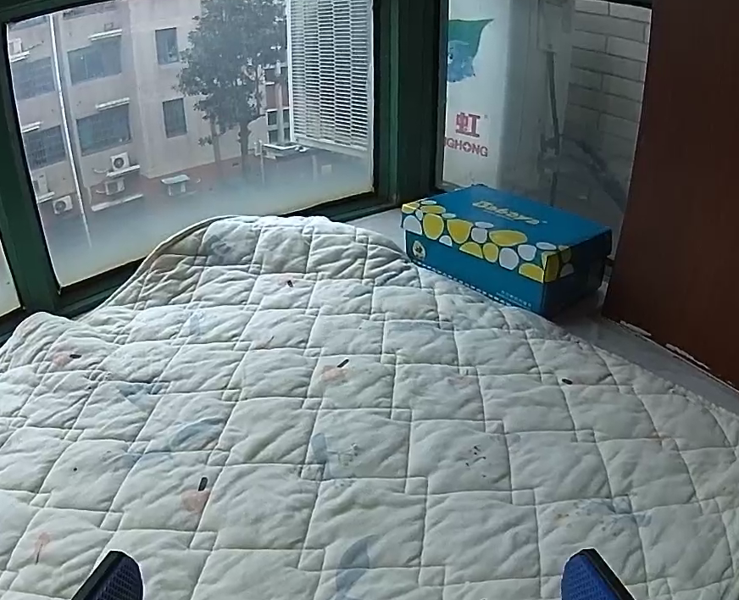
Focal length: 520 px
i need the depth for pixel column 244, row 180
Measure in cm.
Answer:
~77.5 cm.
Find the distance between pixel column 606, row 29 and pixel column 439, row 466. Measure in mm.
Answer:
~1185 mm.
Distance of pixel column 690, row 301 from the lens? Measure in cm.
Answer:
~48.7 cm.
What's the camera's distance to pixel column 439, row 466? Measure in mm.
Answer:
~372 mm.
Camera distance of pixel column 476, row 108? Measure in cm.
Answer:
~105.6 cm.
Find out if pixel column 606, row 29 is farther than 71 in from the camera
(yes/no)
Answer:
No.
